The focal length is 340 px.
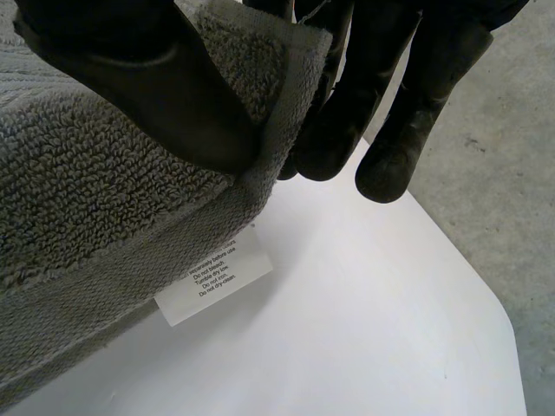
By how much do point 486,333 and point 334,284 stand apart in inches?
10.56

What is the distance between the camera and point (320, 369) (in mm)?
204

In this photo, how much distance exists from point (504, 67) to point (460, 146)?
10.6 cm

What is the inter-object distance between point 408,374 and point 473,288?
264 mm

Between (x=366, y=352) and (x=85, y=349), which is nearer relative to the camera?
(x=85, y=349)

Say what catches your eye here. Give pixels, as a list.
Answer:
- white care label (212, 277)

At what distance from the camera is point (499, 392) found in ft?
1.12

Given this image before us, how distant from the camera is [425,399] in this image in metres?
0.25

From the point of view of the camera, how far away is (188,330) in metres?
0.17

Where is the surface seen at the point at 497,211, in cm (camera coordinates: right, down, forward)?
(30.6, 0.9, 46.5)

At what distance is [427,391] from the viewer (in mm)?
262

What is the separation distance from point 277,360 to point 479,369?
10.57 inches

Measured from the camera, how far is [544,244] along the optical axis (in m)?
0.45

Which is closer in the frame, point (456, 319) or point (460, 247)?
point (456, 319)

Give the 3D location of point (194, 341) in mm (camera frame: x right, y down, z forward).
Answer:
(-39, 66, 165)

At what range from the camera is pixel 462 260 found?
494mm

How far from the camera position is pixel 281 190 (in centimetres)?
28.8

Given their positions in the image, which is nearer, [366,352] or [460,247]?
[366,352]
